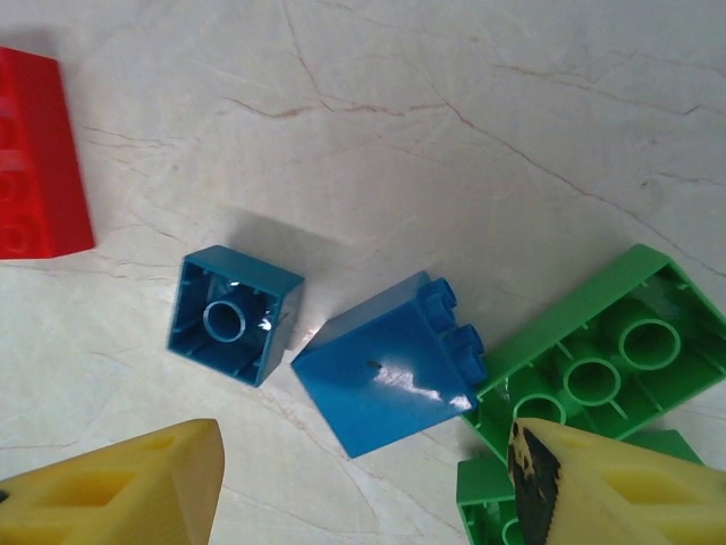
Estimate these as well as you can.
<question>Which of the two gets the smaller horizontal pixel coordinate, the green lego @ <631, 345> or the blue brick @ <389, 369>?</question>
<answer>the blue brick</answer>
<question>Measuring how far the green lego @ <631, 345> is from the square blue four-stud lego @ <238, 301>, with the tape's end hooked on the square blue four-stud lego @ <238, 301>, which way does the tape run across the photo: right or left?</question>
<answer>right</answer>
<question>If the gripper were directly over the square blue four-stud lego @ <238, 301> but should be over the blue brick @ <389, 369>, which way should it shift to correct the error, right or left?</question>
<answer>right</answer>
